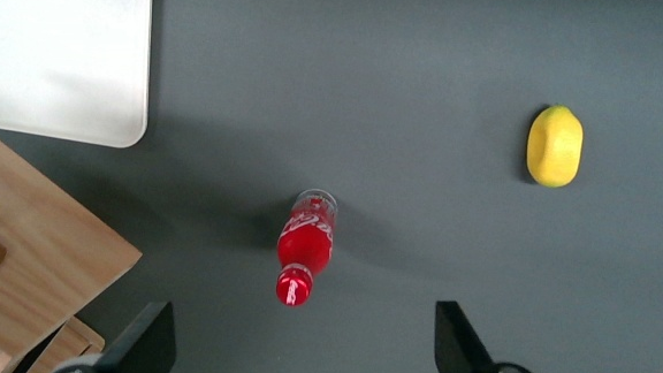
Okay, and how long is the yellow lemon, in mm? Leave out the unit.
Answer:
87
Which one is more in the foreground, the yellow lemon or the bottle?
Answer:
bottle
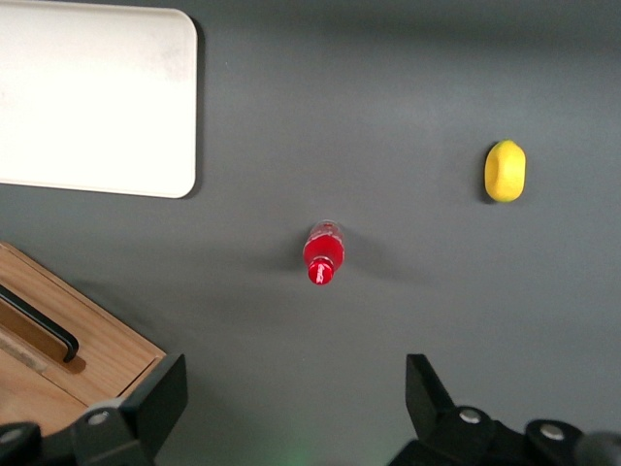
Okay, and how long is the lemon, in mm? Leave out the unit.
Answer:
87
Which one is more in the foreground, the red bottle or the lemon?
Answer:
red bottle
